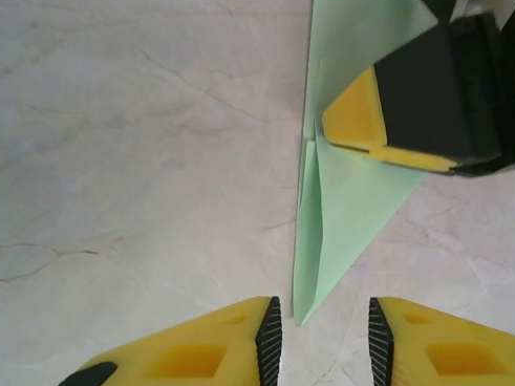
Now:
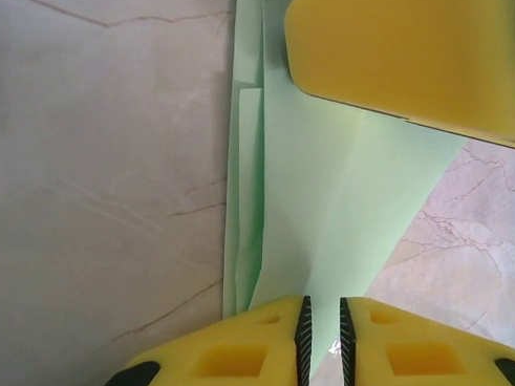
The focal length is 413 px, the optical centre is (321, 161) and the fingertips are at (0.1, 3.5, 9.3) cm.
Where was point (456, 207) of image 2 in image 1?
[430, 220]
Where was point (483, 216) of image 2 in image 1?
[454, 233]
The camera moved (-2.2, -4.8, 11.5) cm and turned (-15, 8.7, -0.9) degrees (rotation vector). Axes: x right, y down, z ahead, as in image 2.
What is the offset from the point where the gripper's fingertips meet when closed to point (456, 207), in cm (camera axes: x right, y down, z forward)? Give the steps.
Match in image 1: (430, 220)
Lens distortion: small
Without the rotation = (430, 220) rotated by (15, -8.7, 0.9) degrees = (364, 112)
Shift in y = 112 - 207 = -95 px
Pixels from centre = 112 - 161 = -49 px
Depth = (focal length × move down - pixels from centre × move ahead) / shift = (413 × (-4.8) - (-49) × 11.5) / (-95) = (-1982.4 - (-563.5)) / (-95) = -1418.9 / (-95) = 14.9 cm
Right of the camera = (x - centre x) × depth / focal length = (456 - 321) × 14.9 / 413 = 4.9 cm
Down from the camera = (y - centre y) × depth / focal length = (207 - 161) × 14.9 / 413 = 1.7 cm
Offset = (right, down, depth) - fingertips = (4.9, 1.7, 14.9) - (0.1, 3.5, 9.3) = (4.8, -1.8, 5.6) cm
Between the fingers? no
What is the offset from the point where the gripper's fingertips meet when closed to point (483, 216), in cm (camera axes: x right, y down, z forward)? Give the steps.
Match in image 1: (454, 233)
Lens distortion: small
Without the rotation = (454, 233) rotated by (15, -8.7, 0.9) degrees = (386, 125)
Shift in x = 386 - 483 = -97 px
Pixels from centre = 386 - 321 = 65 px
Depth = (focal length × move right - pixels from centre × move ahead) / shift = (413 × (-2.2) - 65 × 11.5) / (-97) = (-908.6 - 747.5) / (-97) = -1656.1 / (-97) = 17.1 cm
Right of the camera = (x - centre x) × depth / focal length = (483 - 321) × 17.1 / 413 = 6.7 cm
Down from the camera = (y - centre y) × depth / focal length = (216 - 161) × 17.1 / 413 = 2.3 cm
Offset = (right, down, depth) - fingertips = (6.7, 2.3, 17.1) - (0.1, 3.5, 9.3) = (6.6, -1.2, 7.8) cm
Between the fingers? no
